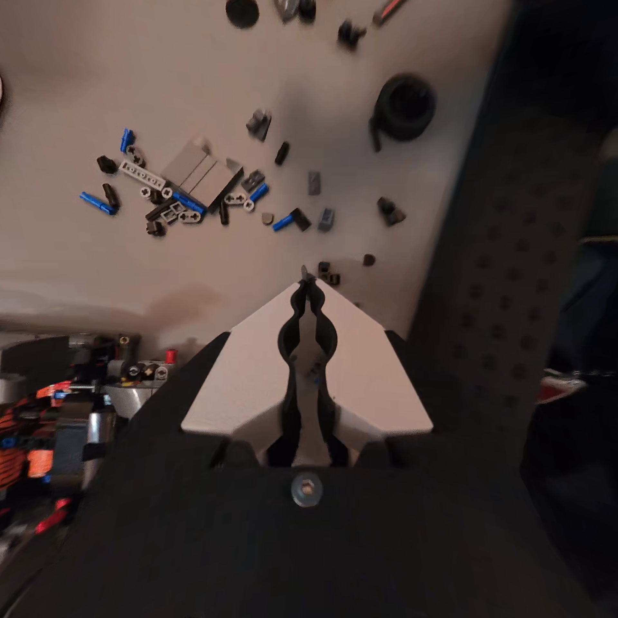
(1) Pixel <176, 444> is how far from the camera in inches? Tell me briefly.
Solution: 2.4 in, roughly.
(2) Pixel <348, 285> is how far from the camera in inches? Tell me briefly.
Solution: 7.7 in, roughly.
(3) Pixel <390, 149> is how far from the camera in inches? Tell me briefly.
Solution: 7.9 in, roughly.
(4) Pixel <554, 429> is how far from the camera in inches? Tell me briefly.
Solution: 12.3 in, roughly.
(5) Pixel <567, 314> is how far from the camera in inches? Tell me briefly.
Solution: 11.7 in, roughly.
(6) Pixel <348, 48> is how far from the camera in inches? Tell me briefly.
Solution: 7.9 in, roughly.
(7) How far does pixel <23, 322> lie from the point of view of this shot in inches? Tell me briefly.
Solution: Pixel <23, 322> sits about 7.0 in away.
